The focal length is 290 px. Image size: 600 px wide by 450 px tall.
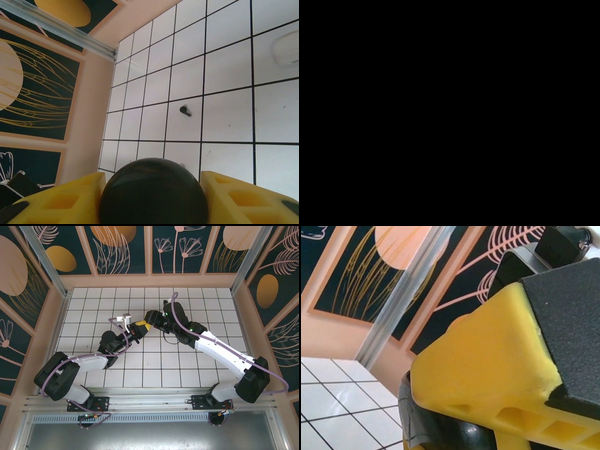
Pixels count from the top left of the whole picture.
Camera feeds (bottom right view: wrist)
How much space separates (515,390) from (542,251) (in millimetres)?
112

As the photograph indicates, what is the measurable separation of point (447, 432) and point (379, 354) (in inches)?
31.68

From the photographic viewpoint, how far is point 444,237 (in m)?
0.802

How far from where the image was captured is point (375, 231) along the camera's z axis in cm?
65.6

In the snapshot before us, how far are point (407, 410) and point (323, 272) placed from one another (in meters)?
0.592

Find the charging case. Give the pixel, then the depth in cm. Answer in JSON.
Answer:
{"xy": [458, 443], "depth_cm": 7.8}

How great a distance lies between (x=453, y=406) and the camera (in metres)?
0.074

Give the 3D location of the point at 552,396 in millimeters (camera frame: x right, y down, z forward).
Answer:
(22, 12, 60)

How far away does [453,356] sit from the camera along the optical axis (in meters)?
0.077

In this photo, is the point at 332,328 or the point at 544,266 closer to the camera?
the point at 544,266

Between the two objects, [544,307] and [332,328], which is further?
[332,328]

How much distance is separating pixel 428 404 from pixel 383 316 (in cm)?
77.8

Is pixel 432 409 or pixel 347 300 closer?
pixel 432 409

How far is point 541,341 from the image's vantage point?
0.067 m

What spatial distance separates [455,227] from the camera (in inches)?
31.57

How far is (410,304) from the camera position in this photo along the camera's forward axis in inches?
32.79

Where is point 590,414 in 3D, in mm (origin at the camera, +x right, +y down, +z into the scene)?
(31, 17, 61)

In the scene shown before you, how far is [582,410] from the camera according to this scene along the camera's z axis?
0.199 feet
